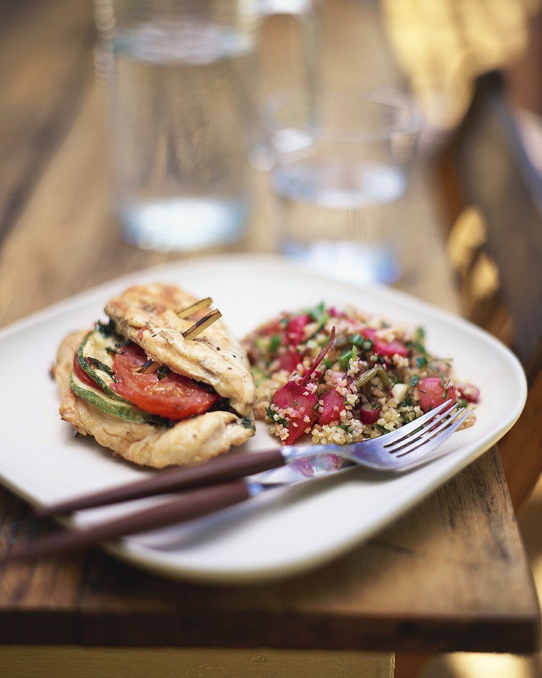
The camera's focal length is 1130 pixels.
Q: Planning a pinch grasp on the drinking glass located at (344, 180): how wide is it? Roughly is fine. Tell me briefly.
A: That'd be about 0.09 m.
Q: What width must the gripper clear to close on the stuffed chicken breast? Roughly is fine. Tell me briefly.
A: Close to 0.09 m.
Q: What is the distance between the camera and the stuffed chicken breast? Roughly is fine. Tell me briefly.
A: 0.49 m or so.
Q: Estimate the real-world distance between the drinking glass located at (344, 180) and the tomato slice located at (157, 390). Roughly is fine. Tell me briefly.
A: Close to 0.29 m.
